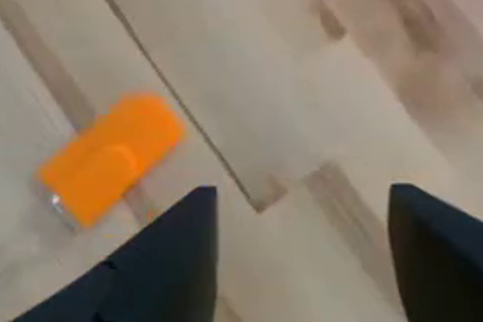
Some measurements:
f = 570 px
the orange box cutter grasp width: 3.1cm.
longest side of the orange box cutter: 6.1cm.
